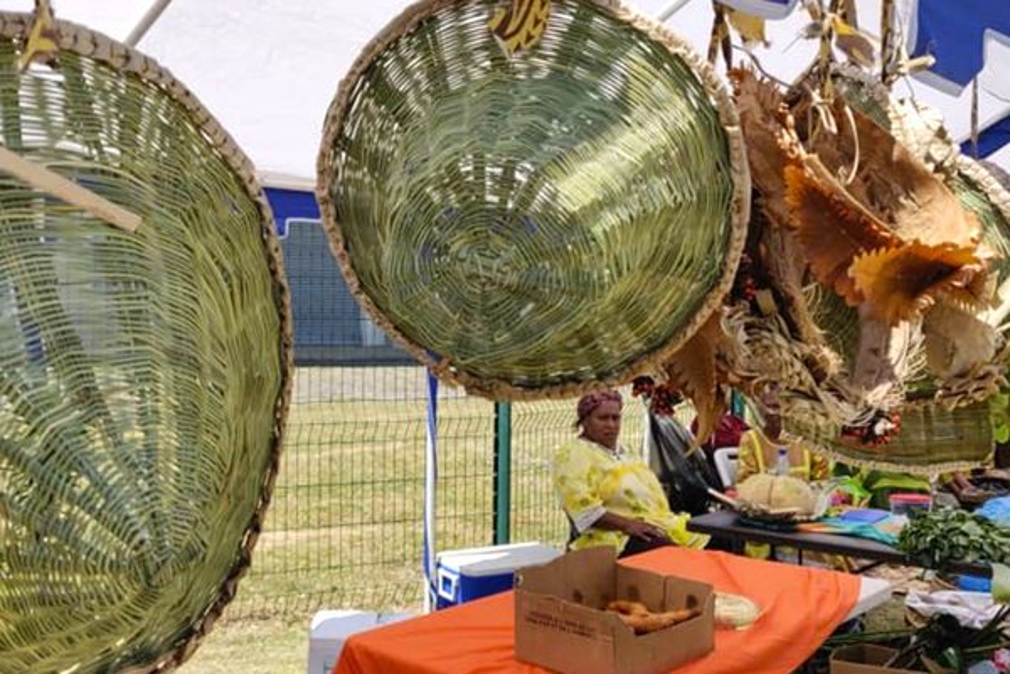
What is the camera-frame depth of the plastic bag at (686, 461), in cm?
349.8
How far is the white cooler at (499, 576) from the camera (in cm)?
263.1
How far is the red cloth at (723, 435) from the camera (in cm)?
392.2
